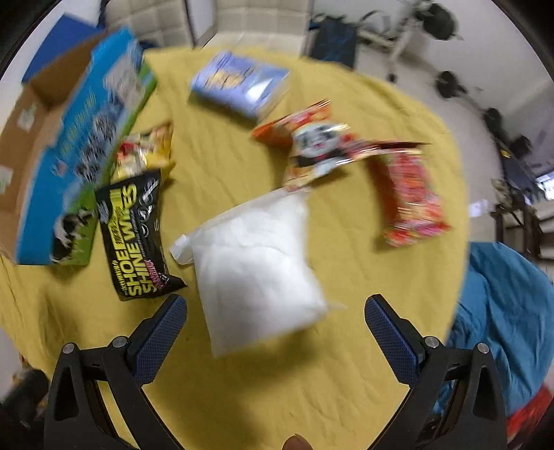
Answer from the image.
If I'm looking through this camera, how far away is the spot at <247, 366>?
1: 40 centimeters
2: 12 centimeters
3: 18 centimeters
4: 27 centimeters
3
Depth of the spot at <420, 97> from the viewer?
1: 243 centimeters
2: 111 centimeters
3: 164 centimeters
2
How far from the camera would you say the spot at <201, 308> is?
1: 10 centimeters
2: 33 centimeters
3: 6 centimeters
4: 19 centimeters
4
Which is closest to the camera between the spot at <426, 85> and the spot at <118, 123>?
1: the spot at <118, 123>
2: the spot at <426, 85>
1
